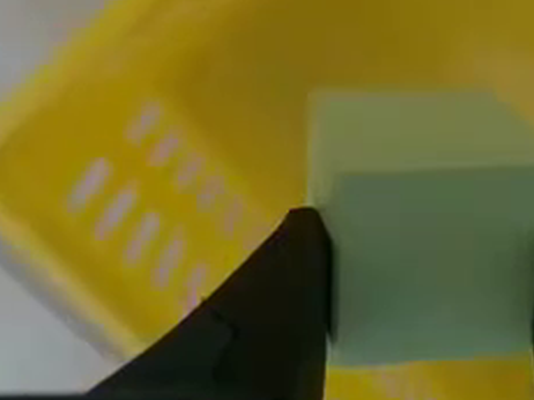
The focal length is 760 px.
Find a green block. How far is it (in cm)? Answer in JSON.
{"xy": [431, 165], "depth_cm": 9.7}
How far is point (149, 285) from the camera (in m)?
0.14
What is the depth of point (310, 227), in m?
0.10
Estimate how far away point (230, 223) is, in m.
0.17
